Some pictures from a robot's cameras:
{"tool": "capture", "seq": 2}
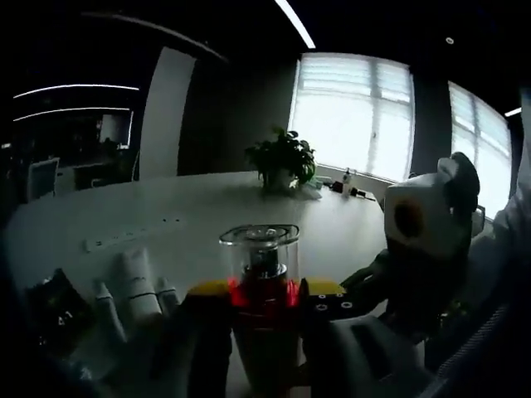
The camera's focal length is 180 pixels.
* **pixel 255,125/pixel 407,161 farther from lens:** Pixel 255,125
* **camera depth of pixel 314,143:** 7.6 feet
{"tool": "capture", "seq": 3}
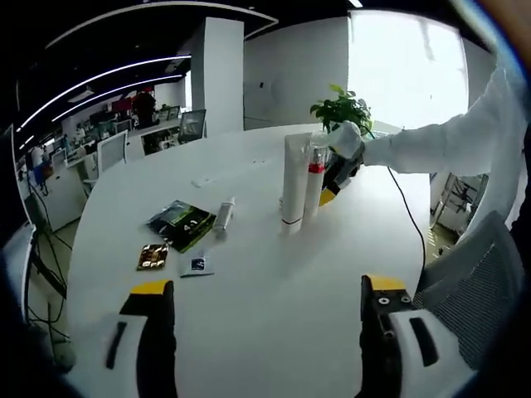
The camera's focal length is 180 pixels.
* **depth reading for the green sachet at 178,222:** 1.1 feet
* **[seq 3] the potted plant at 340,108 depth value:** 2.7 feet
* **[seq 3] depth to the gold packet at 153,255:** 0.9 feet
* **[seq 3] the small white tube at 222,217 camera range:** 1.1 feet
